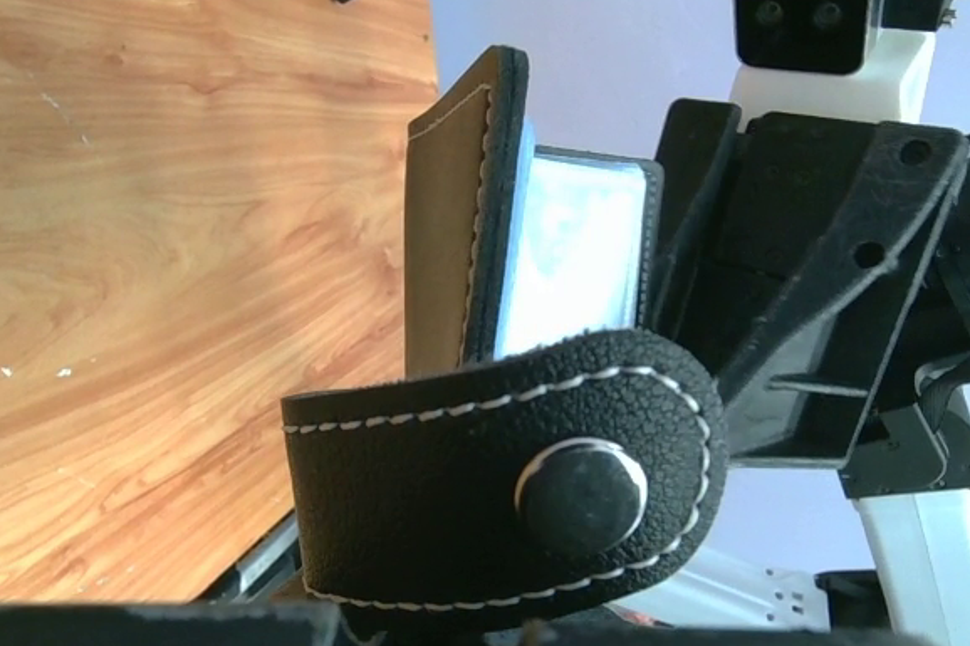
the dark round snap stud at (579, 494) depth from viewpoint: 8.1 cm.
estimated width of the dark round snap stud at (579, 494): 1.4 cm.
